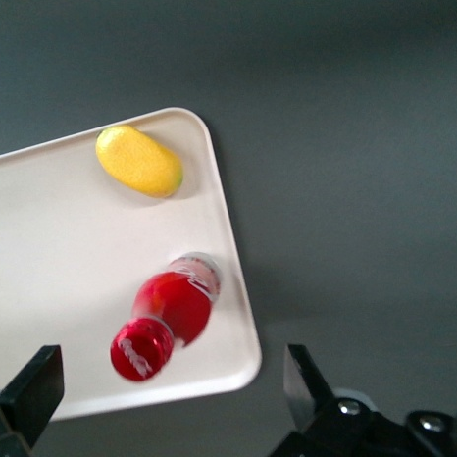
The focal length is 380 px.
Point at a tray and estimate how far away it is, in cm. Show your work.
Position in the image: (42, 246)
Edges: (37, 145), (111, 409)
Apparent size = √((111 - 37)² + (409 - 145)²) = 274 px
Real size ≈ 27.0 cm
Depth = focal length × real size / apparent size = 380 × 27.0 / 274 = 37.4 cm
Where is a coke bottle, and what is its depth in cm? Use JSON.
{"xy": [173, 304], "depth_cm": 22.4}
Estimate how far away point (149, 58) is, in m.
0.360
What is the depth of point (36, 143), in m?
0.375
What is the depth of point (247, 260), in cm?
35.5
